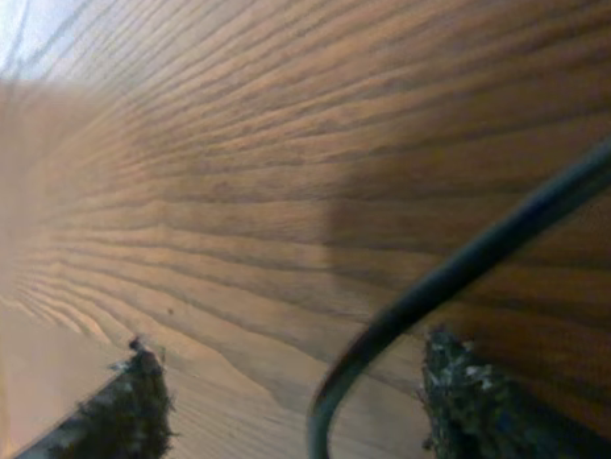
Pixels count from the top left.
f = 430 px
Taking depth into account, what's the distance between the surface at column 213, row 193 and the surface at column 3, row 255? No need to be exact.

around 47 cm

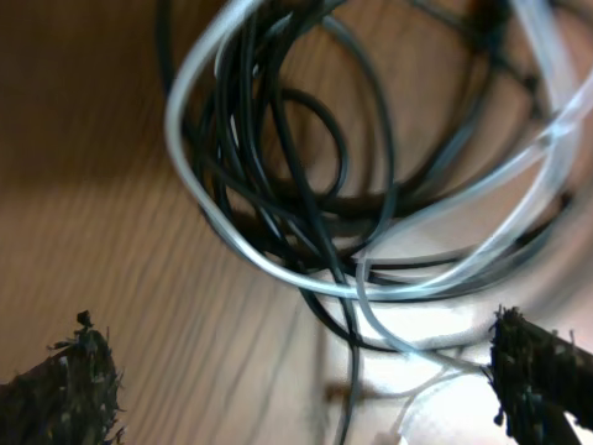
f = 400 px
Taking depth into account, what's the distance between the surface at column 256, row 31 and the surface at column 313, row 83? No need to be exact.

around 3 cm

